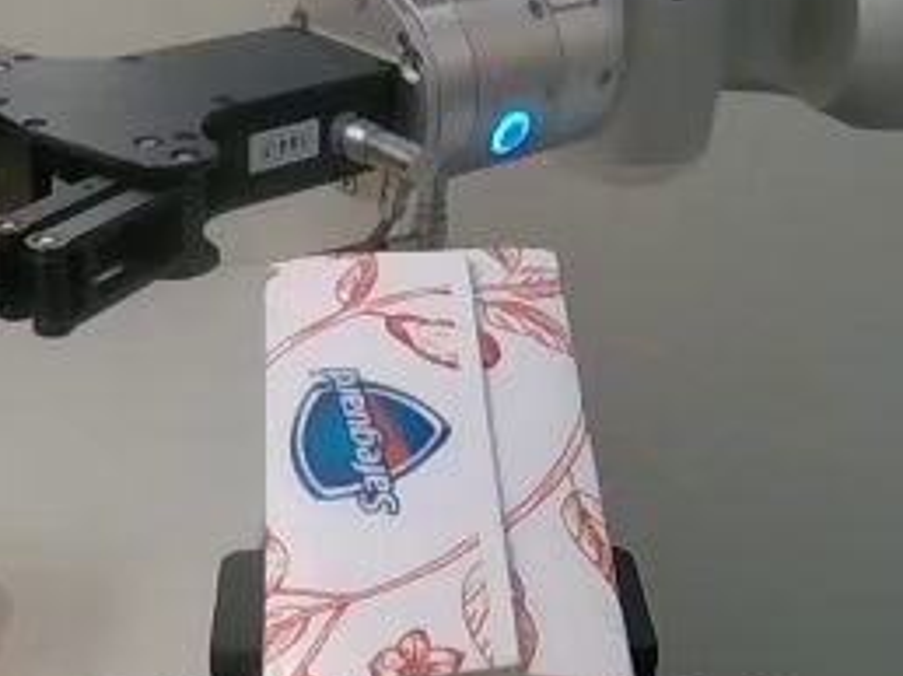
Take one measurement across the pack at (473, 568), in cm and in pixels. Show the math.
Actual size ≈ 3.9 cm
Endpoints: (267, 579), (610, 561)
Apparent size = √((610 - 267)² + (579 - 561)²) = 343 px
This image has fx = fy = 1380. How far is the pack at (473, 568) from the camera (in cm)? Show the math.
Depth = focal length × actual size / apparent size = 1380 × 3.9 / 343 = 15.7 cm
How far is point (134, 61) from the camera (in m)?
0.33
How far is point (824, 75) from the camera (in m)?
0.40
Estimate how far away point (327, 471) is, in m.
0.16
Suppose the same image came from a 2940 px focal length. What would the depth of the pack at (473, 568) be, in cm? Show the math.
Depth = focal length × actual size / apparent size = 2940 × 3.9 / 343 = 33.4 cm
